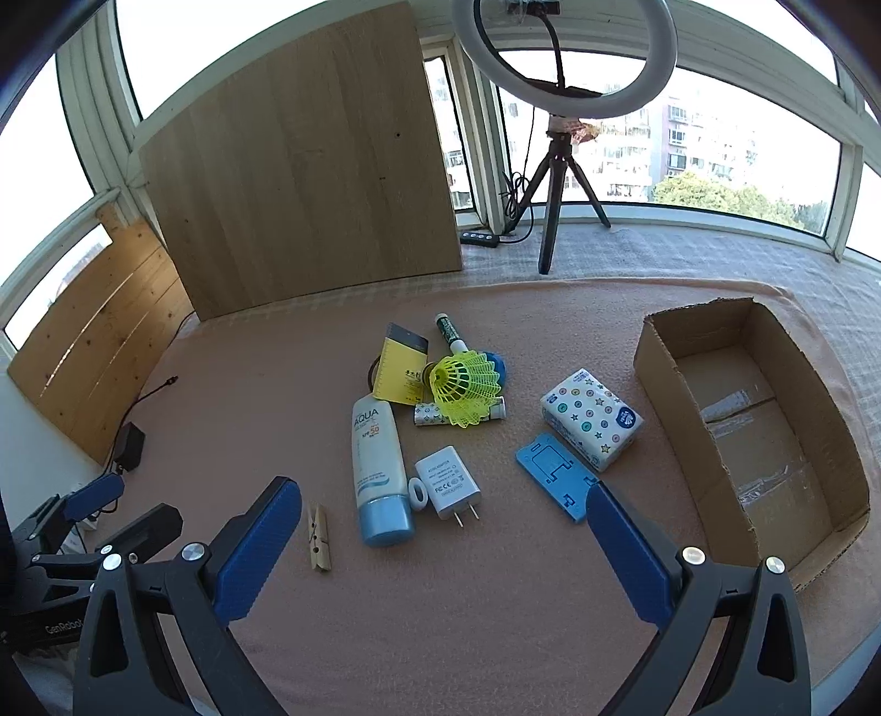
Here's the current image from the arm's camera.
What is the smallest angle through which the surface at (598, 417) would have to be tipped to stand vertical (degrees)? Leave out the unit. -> 87
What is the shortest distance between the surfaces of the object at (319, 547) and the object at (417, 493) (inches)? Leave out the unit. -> 3
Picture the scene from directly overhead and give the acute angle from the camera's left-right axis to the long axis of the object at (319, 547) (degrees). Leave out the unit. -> 77
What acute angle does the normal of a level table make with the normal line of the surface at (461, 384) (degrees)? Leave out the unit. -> 71
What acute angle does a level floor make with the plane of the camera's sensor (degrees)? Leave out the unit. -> 45
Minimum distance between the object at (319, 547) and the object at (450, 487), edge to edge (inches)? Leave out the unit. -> 4
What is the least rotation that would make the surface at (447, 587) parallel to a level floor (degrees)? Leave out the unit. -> 0
